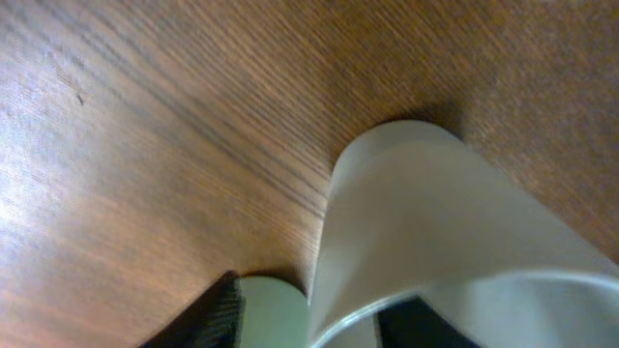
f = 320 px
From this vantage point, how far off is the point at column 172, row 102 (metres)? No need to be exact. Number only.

0.12

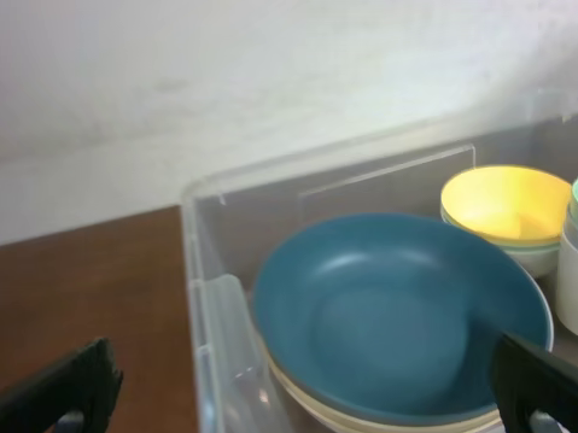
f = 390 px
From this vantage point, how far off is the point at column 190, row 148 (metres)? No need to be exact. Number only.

0.56

